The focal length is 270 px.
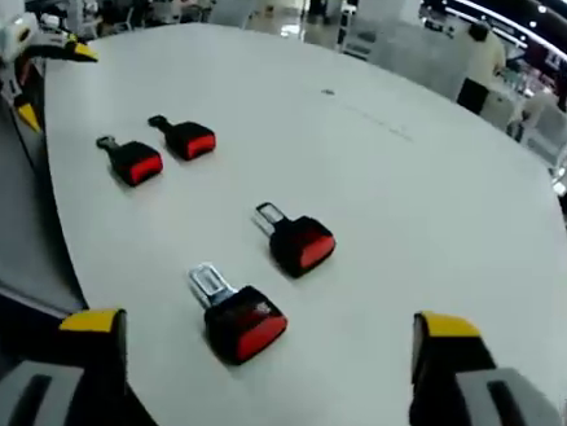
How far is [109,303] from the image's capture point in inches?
8.09

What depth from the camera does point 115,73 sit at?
55.6 cm

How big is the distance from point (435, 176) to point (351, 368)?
0.41 metres

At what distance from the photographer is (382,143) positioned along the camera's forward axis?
20.32 inches

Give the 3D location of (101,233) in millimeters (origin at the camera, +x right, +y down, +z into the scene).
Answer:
(-197, 26, 250)

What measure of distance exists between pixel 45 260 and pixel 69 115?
343 mm

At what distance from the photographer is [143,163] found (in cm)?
30.1

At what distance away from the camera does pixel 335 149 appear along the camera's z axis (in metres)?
0.46

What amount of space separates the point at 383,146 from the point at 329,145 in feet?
0.42

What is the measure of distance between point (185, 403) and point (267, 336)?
9.0cm

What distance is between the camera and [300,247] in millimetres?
261

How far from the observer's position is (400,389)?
205 millimetres

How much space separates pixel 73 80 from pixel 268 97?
1.750 ft

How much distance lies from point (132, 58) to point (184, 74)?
0.842ft

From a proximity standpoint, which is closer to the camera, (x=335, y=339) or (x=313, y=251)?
(x=335, y=339)

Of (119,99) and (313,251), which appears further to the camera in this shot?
(119,99)

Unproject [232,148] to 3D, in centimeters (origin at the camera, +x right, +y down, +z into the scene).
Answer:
(-7.6, -9.8, 39.9)

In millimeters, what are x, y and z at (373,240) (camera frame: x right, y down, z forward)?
(112, 35, 328)

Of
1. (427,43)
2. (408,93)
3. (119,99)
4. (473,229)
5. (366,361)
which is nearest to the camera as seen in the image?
(366,361)

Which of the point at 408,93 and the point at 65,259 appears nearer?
the point at 65,259

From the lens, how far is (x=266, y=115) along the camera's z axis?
0.49 m

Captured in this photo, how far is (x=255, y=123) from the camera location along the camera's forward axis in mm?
464

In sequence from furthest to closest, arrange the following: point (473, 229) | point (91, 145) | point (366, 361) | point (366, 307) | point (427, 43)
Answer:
point (427, 43) > point (473, 229) > point (91, 145) > point (366, 307) > point (366, 361)
